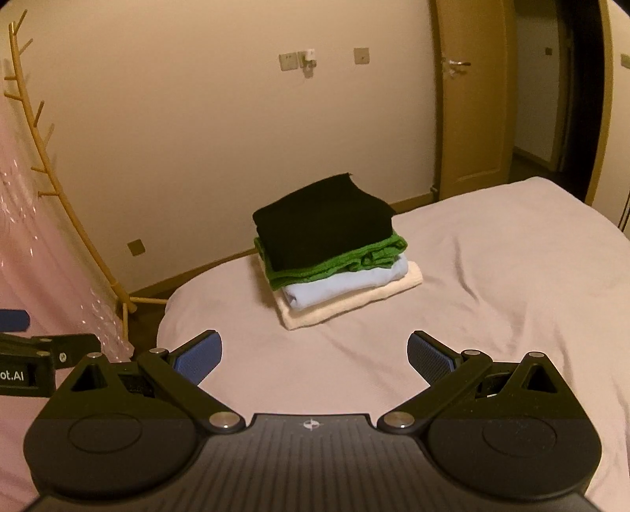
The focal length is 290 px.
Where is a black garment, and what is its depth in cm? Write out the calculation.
Position in the image: (327, 219)
Edges: (262, 243), (380, 199)
Apparent span = sqrt((380 - 262)**2 + (243 - 199)**2) = 126 px
Physical span ~ 25.8 cm
Depth = focal length * physical span / apparent span = 290 * 25.8 / 126 = 59.4 cm
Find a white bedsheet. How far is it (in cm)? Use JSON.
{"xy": [523, 269], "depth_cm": 58.1}
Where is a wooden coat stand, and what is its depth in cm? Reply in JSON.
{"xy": [128, 301], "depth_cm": 130.8}
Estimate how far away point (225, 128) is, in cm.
130.0
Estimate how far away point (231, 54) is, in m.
1.082
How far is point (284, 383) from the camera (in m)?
0.501
